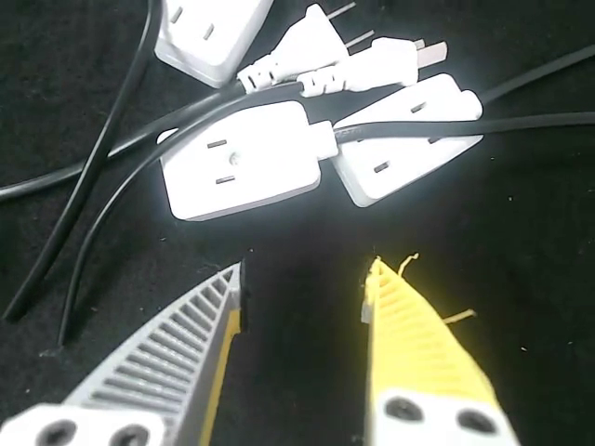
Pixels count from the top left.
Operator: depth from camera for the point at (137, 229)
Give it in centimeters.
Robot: 15.7 centimeters
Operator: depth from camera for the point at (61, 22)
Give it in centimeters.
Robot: 16.7 centimeters
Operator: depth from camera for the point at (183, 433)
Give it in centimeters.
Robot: 7.5 centimeters
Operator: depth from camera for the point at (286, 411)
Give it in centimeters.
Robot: 15.1 centimeters
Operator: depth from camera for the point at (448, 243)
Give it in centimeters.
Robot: 16.3 centimeters
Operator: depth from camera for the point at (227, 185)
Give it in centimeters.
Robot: 13.8 centimeters
